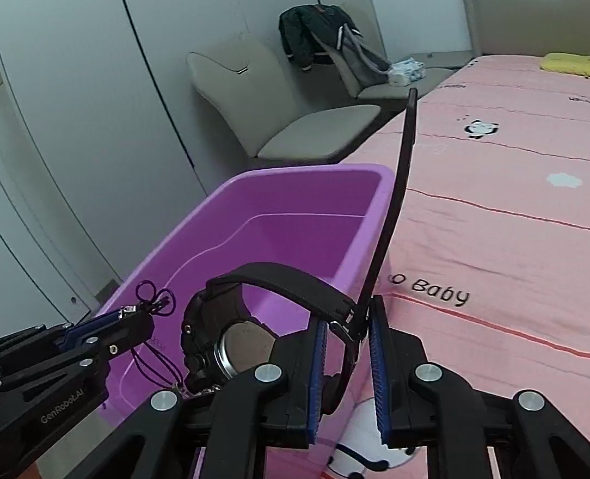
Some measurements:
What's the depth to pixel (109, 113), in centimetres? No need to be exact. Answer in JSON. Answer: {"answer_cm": 102}
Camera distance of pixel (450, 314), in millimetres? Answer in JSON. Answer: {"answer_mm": 383}
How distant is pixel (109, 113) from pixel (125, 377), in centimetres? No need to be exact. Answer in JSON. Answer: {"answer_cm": 105}
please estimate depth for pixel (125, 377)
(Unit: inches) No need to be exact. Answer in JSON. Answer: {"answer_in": 13}
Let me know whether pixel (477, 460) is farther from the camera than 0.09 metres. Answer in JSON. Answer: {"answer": false}
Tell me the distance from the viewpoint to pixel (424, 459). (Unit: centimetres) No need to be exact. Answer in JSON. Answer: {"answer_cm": 26}
